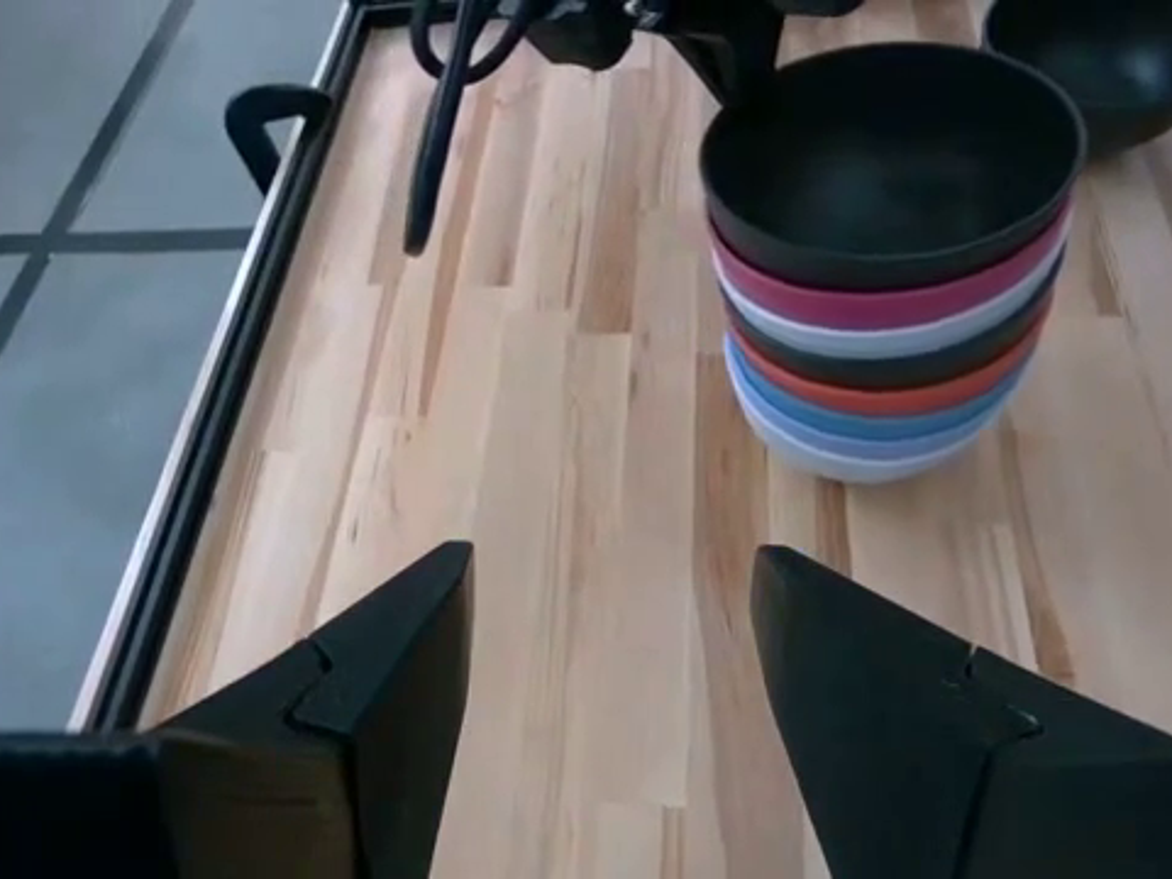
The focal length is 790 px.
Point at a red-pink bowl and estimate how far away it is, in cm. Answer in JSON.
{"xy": [838, 308], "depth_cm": 31.8}
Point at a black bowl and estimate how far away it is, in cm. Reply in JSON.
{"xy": [894, 167], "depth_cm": 37.7}
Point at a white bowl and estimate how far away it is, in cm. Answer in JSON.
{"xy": [916, 340], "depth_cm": 32.0}
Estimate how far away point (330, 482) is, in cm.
52.3
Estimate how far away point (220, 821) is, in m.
0.039
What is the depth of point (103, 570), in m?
1.539
